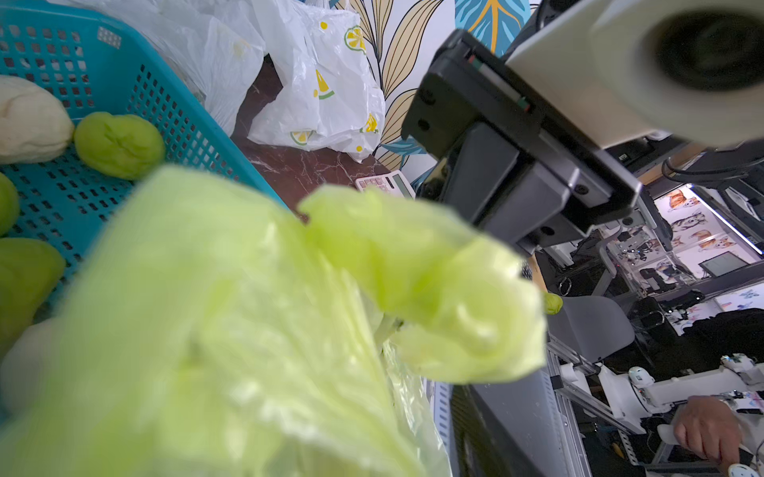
Q1. Looking down the gripper's axis, how far ahead of the tips is the teal basket at (73,50), in centimeters?
A1. 27.4 centimeters

Q2. how do i move the hand so it points straight at the teal basket at (73,50), left/right and up/down
(Unit: centimeters)
A2. left: 32.6 centimeters, then up: 12.6 centimeters

